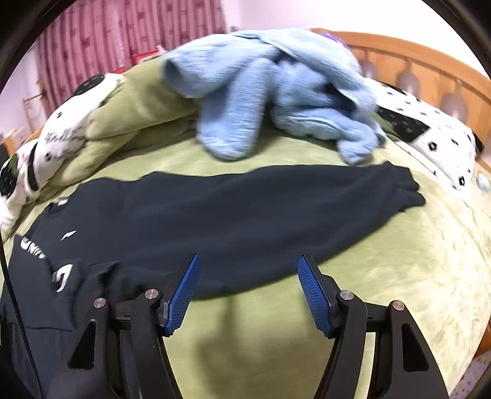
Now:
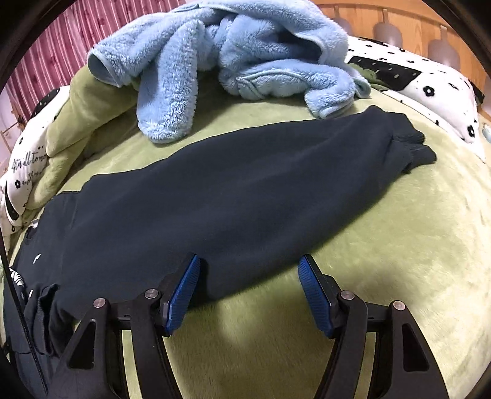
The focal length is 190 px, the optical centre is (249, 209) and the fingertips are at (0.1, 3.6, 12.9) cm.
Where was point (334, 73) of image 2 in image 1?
[364, 130]
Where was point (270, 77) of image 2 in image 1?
[315, 124]
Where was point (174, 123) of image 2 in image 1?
[239, 145]
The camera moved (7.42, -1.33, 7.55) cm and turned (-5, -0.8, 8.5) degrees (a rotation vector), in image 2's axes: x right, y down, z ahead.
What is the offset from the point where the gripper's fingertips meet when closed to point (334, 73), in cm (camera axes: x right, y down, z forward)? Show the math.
Same point in image 1: (364, 130)
Lens distortion: too large to triangulate
Depth by eye ≈ 19.8 cm
Right of the camera ≈ 12.1 cm
Down from the camera ≈ -19.3 cm
Offset = (right, down, depth) − fingertips = (12.1, -19.3, 19.8) − (0.1, 3.6, 12.9) = (12.0, -22.9, 6.9) cm
If I closed now, would that point be between the fingertips? no
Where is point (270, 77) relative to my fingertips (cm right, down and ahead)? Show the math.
Same point in image 1: (315, 124)
Lens distortion: too large to triangulate
Depth by eye ≈ 23.7 cm
Right of the camera ≈ 3.3 cm
Down from the camera ≈ -20.0 cm
Offset = (right, down, depth) − fingertips = (3.3, -20.0, 23.7) − (0.1, 3.6, 12.9) = (3.2, -23.6, 10.8) cm
If I closed now, would that point be between the fingertips? no
